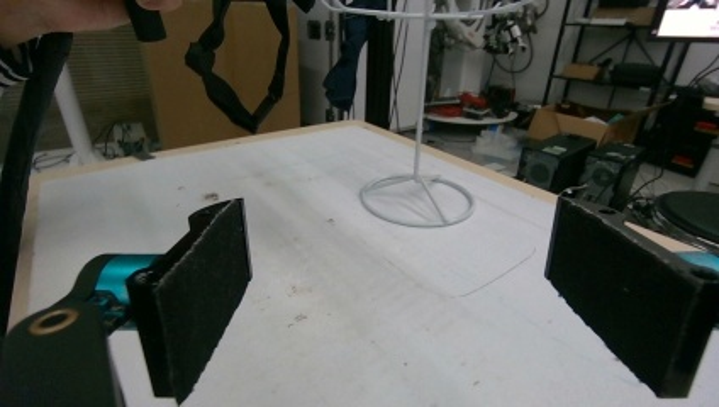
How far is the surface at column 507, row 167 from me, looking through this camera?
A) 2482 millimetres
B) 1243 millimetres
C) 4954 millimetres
A
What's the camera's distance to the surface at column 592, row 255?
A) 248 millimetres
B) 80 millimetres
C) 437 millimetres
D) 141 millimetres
B
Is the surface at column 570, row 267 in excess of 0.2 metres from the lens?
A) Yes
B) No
B
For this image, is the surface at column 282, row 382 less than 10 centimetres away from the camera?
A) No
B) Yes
A
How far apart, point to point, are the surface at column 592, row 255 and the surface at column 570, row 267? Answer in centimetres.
0.8 centimetres
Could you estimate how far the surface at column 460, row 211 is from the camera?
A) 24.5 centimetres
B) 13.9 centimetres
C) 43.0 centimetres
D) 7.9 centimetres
C
